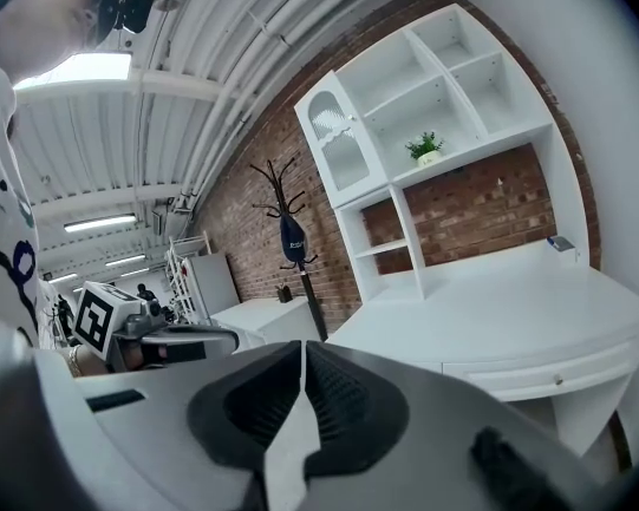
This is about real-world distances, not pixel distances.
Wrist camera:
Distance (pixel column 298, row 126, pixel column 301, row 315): 152.1 cm
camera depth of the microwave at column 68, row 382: Not found
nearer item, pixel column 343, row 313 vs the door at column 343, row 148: The door at column 343, row 148
